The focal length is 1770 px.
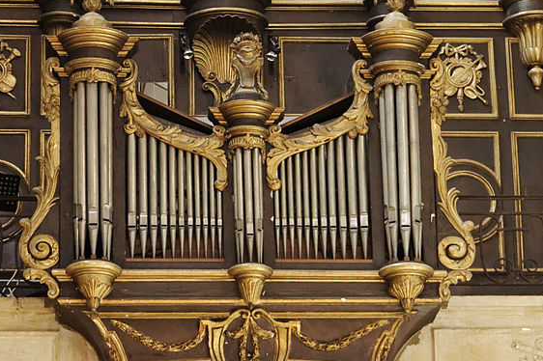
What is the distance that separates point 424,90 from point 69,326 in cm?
338

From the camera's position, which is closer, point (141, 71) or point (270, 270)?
point (270, 270)

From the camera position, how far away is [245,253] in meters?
13.6

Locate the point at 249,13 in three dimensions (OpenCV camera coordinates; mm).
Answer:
(-195, -1499, 15932)

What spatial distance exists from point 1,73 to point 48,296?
317cm

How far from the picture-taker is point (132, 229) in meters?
13.6

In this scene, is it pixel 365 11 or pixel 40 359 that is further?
pixel 365 11

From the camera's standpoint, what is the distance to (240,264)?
13.5 meters

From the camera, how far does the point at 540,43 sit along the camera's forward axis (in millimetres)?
16154

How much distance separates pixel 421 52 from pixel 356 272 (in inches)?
74.5

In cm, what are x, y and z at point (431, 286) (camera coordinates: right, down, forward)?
(123, 82, 1371)

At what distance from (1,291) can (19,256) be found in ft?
2.17

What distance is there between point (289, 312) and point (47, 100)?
2.50 m

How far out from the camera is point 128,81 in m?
13.9

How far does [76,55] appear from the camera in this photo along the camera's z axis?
13.8 metres

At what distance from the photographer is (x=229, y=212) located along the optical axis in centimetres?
1369

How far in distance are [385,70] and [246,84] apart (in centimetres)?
110

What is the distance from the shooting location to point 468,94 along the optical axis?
16149 mm

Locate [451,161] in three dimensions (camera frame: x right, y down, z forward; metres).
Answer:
(1.43, -0.15, 14.15)

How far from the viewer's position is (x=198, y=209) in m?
13.6
